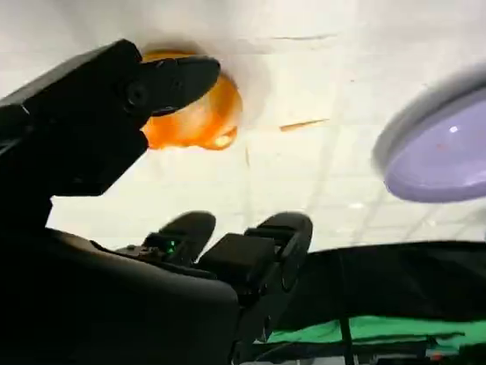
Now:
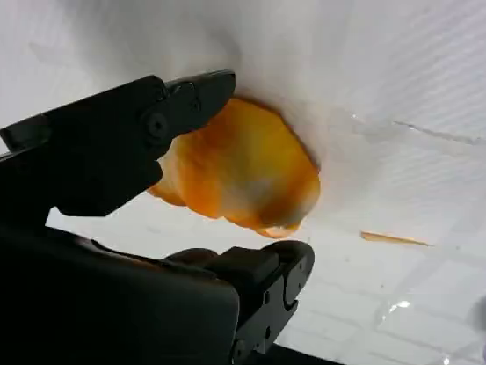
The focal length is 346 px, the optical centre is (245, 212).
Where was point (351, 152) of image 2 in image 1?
[254, 68]
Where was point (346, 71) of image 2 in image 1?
[234, 13]
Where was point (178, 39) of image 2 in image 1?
[115, 19]
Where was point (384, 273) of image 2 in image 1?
[306, 155]
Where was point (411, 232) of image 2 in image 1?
[311, 114]
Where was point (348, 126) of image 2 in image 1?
[246, 49]
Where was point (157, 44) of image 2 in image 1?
[99, 26]
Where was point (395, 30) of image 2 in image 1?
out of view
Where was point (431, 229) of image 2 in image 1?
[322, 107]
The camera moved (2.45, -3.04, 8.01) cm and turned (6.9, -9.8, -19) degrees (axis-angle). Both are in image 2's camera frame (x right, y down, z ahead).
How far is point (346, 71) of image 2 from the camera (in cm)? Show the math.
In image 1: (234, 13)
Lens distortion: small
Without the rotation = (234, 13) rotated by (-6.9, 9.8, 19) degrees = (348, 77)
Disparity in y = 77 − 71 = 6 px, too small to triangulate
Depth ≈ 13.4 cm
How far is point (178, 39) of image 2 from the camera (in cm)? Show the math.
In image 1: (115, 19)
Lens distortion: small
Without the rotation = (115, 19) rotated by (-6.9, 9.8, 19) degrees = (240, 56)
Disparity in x = 240 − 178 = 62 px
Pixels from centre = 240 − 245 = -5 px
Depth = (focal length × move right − pixels from centre × move ahead) ÷ disparity = (346 × 2.45 − (-5) × 8.01) ÷ 62 = (847.7 − (-40.05)) ÷ 62 = 887.75 ÷ 62 = 14.3 cm
